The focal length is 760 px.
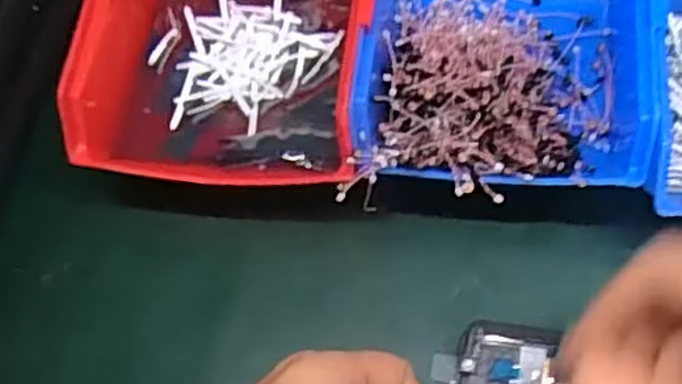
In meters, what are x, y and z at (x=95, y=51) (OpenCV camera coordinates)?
(-0.102, -0.059, 0.350)

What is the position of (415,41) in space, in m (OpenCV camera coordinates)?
(0.035, -0.070, 0.354)

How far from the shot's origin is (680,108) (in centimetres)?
35.0

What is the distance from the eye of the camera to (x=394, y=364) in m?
0.292

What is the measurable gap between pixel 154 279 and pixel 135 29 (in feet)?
0.392

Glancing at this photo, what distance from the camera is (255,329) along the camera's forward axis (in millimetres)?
354

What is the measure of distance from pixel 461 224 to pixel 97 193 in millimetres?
166

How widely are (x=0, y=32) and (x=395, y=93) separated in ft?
0.577

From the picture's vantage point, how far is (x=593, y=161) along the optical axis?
34.2 centimetres

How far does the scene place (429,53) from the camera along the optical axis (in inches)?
13.74

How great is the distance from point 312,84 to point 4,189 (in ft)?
0.469

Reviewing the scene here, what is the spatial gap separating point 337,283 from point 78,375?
117mm

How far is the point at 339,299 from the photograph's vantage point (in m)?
0.357

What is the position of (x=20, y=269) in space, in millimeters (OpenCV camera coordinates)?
(-137, 34, 362)

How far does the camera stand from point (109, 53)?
0.365 meters

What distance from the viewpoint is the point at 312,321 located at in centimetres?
35.4

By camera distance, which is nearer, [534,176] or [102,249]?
[534,176]

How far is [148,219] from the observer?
369 mm

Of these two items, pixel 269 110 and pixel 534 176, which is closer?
pixel 534 176

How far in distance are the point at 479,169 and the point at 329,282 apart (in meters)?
0.093
